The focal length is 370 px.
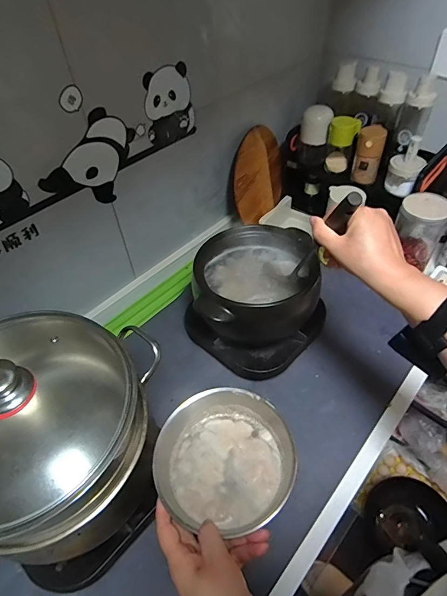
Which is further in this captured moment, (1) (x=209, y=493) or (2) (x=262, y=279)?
(2) (x=262, y=279)

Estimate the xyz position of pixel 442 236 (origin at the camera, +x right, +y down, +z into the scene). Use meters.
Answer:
(0.551, -0.155, 0.936)

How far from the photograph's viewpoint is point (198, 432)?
1.646 feet

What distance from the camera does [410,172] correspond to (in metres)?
0.816

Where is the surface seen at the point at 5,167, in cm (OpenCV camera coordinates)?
(-31.9, -19.1, 54.5)

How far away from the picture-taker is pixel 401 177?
833 millimetres

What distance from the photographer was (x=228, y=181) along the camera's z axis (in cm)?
90.2

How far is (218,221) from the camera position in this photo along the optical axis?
1.001 meters

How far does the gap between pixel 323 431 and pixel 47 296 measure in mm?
567

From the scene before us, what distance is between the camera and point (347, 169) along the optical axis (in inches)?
37.39

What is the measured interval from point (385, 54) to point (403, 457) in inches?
51.44

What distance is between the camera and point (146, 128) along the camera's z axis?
69.2cm

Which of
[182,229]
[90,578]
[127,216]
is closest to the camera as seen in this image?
[90,578]

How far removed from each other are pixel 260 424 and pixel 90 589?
32.3 centimetres

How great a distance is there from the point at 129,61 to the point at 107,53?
4.2 centimetres

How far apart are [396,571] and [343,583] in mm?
961

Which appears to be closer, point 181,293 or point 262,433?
point 262,433

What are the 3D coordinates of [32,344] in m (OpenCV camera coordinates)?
(-0.253, 0.062, 0.494)

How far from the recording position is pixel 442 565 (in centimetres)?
38.3

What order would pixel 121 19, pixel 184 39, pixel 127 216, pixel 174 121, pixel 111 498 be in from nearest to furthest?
pixel 111 498 < pixel 121 19 < pixel 184 39 < pixel 174 121 < pixel 127 216

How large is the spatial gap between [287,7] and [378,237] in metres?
0.845

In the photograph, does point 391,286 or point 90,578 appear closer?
point 391,286

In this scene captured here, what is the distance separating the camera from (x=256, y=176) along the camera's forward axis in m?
0.917
